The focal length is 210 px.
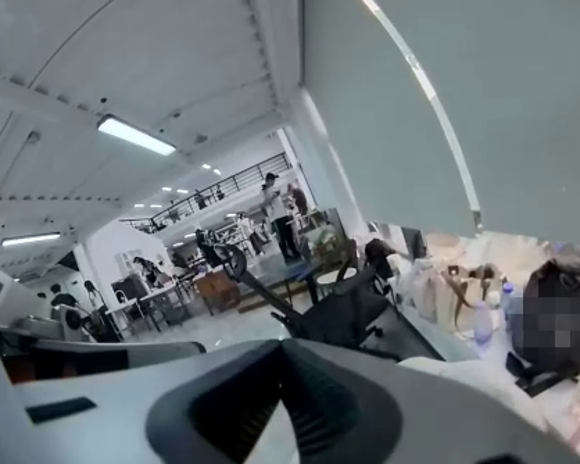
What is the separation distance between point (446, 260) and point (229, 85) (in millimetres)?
2758

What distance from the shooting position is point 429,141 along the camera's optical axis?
784 millimetres

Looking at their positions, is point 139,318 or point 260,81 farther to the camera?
point 139,318

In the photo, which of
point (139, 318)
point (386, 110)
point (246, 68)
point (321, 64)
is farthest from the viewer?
point (139, 318)

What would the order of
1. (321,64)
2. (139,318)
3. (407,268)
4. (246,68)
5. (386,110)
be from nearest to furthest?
(386,110)
(407,268)
(321,64)
(246,68)
(139,318)

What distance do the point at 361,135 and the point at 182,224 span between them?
4.284 meters

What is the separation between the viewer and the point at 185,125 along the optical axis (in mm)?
2535

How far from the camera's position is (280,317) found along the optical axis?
1.141 metres

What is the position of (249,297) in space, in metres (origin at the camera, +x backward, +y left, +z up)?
(-3.307, 0.671, -1.089)

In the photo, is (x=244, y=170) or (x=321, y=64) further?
(x=244, y=170)

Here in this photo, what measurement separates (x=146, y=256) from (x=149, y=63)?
14.234 feet

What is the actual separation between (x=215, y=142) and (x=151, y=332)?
3.865 metres

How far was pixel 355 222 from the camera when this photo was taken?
97.25 inches

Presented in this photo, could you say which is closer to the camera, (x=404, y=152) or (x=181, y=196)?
(x=404, y=152)

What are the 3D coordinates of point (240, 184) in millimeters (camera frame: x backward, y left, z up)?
(-4433, 1076, 1052)

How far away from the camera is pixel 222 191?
14.808 ft

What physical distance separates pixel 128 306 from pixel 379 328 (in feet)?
15.402

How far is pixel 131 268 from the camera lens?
406.7 centimetres

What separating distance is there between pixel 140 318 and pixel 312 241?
163.02 inches

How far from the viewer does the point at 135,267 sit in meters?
4.125

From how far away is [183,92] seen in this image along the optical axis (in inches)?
75.98

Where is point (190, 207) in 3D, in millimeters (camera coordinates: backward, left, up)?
(-4511, 2287, 566)

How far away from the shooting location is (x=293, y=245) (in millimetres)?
3924
